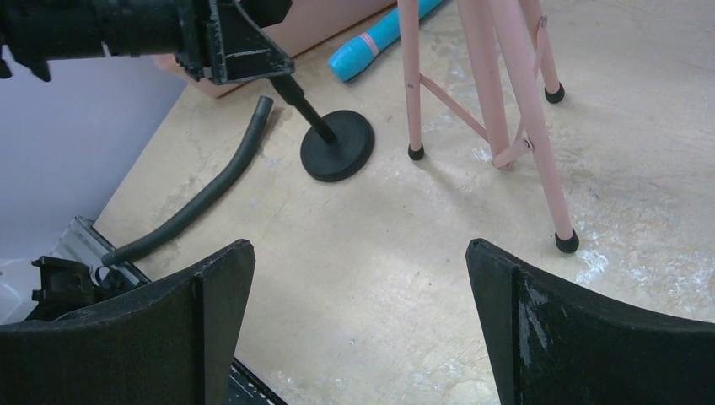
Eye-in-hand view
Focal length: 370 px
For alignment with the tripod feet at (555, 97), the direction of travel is right.
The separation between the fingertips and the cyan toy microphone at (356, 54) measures 43.9 centimetres.
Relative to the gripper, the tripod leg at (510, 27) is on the right.
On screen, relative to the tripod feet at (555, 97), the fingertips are lower.
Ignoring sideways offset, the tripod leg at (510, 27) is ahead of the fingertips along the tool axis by 11.3 centimetres.
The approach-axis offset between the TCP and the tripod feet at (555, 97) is 27.3 centimetres.
